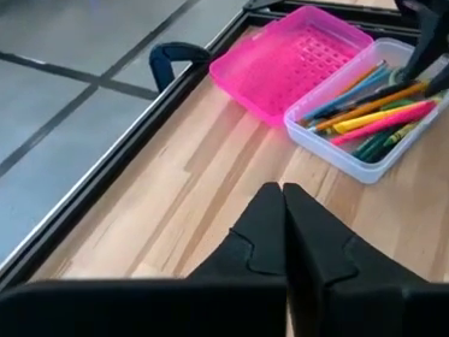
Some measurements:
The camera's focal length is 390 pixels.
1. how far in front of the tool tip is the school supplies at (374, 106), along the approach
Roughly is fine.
Looks like 36 cm.
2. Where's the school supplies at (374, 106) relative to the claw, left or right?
Should be right.
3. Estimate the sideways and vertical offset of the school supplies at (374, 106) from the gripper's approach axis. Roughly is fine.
The gripper should go 14 cm right and 7 cm down.
